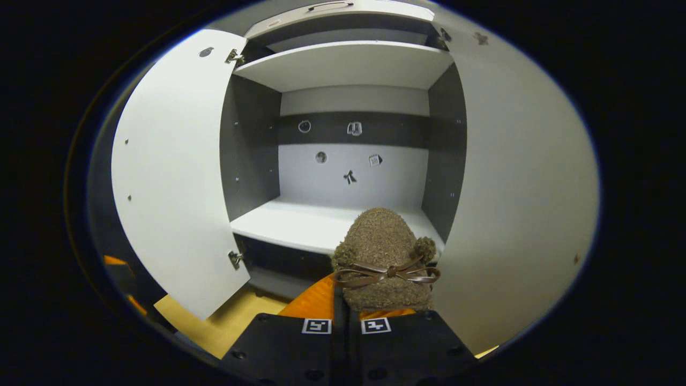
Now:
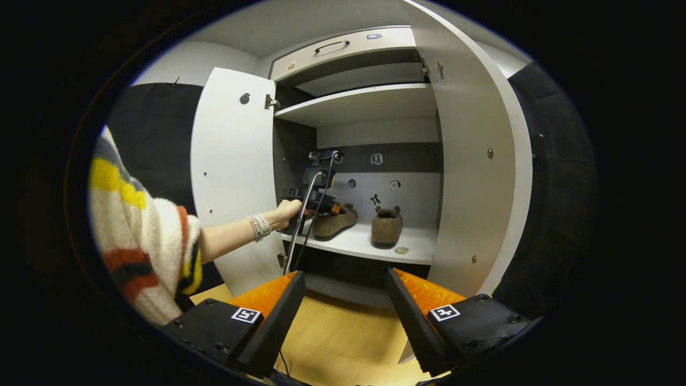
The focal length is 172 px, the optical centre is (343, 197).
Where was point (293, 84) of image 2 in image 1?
[267, 42]
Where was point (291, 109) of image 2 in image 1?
[257, 62]
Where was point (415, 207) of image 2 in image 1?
[397, 187]
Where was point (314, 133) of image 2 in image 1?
[279, 98]
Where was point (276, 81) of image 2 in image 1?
[249, 38]
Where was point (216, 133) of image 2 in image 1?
[159, 89]
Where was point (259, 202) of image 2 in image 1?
[197, 182]
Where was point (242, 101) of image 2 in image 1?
[202, 54]
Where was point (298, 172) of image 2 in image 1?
[252, 142]
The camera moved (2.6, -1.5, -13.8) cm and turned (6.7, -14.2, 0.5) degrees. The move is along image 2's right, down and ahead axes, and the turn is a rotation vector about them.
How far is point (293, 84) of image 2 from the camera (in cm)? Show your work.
In image 1: (267, 42)
Lens distortion: too large to triangulate
Estimated depth ≈ 49.6 cm
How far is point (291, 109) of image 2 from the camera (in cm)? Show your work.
In image 1: (257, 62)
Lens distortion: too large to triangulate
Estimated depth ≈ 44.7 cm
